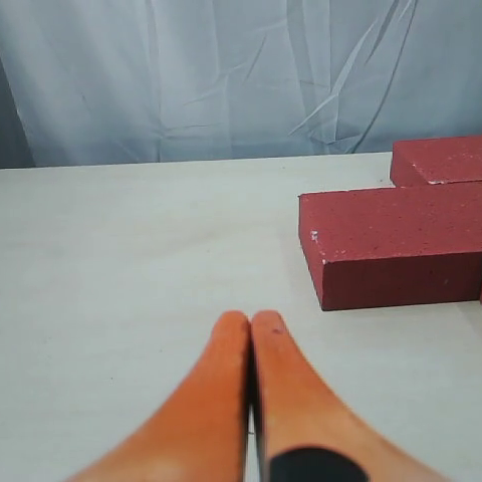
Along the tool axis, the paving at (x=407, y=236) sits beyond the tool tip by 278 mm.
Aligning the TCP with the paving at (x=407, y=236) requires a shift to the right.
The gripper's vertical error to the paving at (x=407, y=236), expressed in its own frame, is 86 mm down.
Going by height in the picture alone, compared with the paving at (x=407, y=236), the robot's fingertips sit lower.
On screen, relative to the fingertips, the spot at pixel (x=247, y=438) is lower.
